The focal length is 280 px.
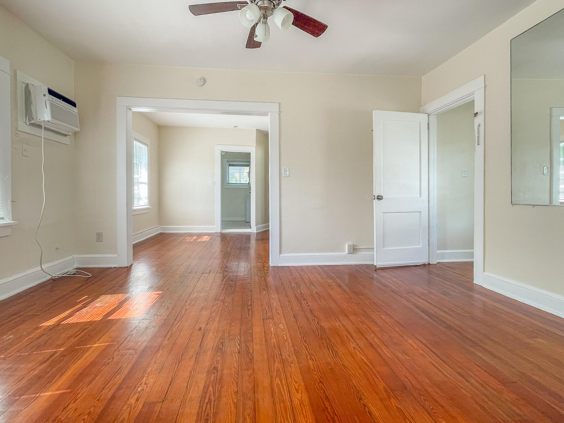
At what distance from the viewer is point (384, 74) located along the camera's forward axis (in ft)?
11.9

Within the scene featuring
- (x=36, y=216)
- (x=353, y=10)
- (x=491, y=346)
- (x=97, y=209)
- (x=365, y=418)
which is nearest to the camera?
(x=365, y=418)

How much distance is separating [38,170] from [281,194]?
2.54 m

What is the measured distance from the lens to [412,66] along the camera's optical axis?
3347mm

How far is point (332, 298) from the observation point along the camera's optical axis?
2465 mm

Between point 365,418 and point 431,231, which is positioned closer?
point 365,418

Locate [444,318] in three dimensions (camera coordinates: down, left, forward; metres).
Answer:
(0.76, -1.16, 2.03)

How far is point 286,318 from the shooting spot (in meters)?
2.05

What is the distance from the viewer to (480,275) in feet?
9.18

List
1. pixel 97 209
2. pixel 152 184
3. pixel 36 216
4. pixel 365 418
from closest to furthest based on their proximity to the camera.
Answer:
pixel 365 418, pixel 36 216, pixel 97 209, pixel 152 184

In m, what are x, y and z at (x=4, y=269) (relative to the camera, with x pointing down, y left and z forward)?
(0.49, 2.36, 2.45)

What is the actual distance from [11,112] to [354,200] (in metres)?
3.62

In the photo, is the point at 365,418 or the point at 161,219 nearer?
the point at 365,418

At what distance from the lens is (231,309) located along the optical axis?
7.23 feet

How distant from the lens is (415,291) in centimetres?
262

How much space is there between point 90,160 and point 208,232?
365cm

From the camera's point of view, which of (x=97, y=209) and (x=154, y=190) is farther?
(x=154, y=190)

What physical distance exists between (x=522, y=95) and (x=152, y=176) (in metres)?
6.30

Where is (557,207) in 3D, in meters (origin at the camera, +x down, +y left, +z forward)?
(-0.04, -2.07, 2.11)

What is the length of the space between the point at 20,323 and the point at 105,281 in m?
0.98

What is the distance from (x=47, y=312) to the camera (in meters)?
2.16

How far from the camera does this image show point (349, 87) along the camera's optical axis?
3.63m

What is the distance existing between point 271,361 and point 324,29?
2.27 meters
